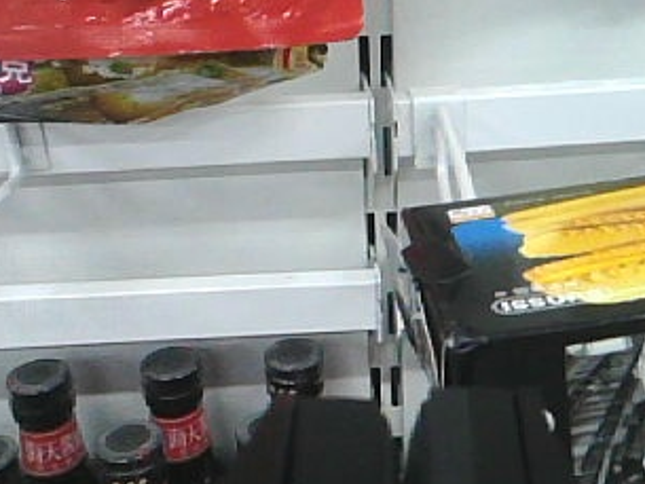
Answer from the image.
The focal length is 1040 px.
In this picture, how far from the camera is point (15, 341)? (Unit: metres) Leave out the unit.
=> 0.568
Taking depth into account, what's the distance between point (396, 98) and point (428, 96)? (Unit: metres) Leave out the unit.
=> 0.016
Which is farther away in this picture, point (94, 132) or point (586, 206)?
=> point (94, 132)
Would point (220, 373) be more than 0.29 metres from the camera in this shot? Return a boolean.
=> True
